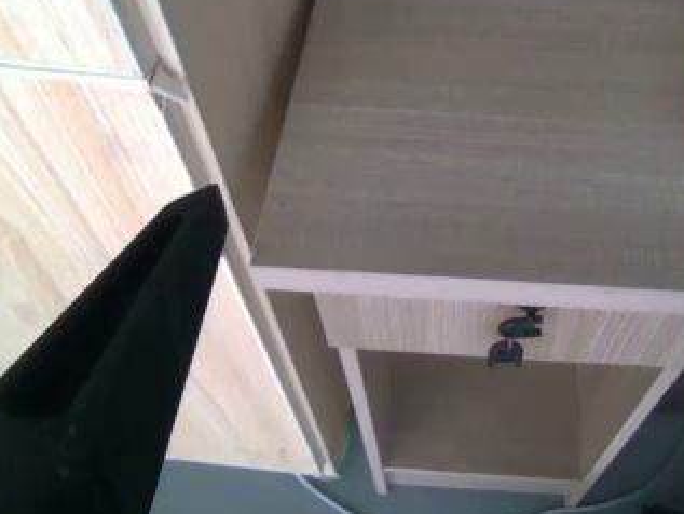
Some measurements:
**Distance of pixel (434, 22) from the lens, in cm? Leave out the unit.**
51.2

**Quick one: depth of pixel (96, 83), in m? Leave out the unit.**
0.361

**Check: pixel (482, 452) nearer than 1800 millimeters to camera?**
Yes.

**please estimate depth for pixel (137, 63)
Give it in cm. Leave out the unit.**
34.6

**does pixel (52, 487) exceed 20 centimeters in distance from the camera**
No.

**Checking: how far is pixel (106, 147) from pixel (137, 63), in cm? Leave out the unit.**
7.5

